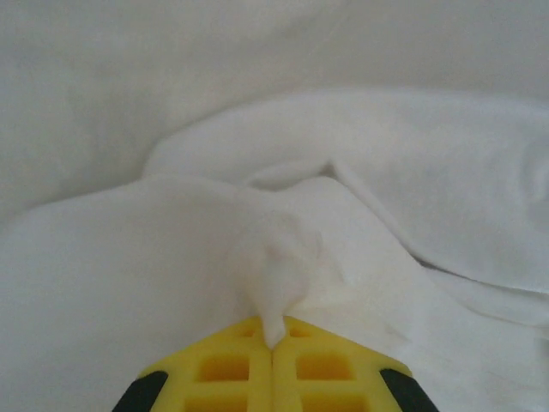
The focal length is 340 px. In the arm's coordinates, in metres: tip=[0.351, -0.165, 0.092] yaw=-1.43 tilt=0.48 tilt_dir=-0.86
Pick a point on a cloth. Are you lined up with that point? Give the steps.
Cloth: at (290, 205)
Where the gripper would land: (222, 272)
Offset right in the picture ≈ 0.030 m
Offset up in the picture ≈ 0.025 m
Picture right, in the arm's axes = (cos(yaw), sin(yaw)) = (cos(-1.43), sin(-1.43)) = (0.140, -0.990)
Picture up, in the arm's axes = (-sin(yaw), cos(yaw)) = (0.990, 0.140)
Move = offset right × picture right + offset up × picture up = 0.030 × (0.140, -0.990) + 0.025 × (0.990, 0.140) = (0.029, -0.026) m
Goal = tip + move = (0.351, -0.165) + (0.029, -0.026) = (0.380, -0.191) m
Length of the move = √(0.029² + (-0.026)²) = 0.039 m
Lined up (within 0.02 m)? 0.039 ≥ 0.02, so no
